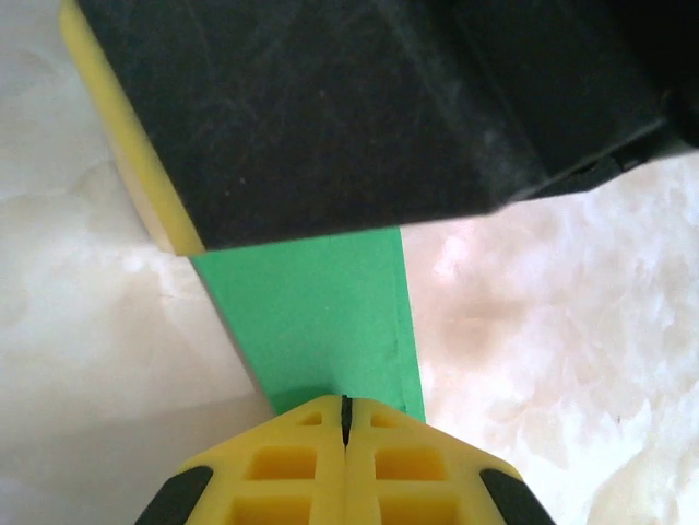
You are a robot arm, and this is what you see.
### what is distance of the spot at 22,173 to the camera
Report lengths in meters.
0.079m.

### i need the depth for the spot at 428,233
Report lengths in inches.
4.6in.

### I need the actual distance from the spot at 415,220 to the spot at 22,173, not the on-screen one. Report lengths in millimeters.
79mm.

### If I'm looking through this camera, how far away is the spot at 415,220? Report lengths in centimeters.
4.0cm.

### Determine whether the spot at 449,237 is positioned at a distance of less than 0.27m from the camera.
Yes.

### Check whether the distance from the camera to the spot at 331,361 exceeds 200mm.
No.

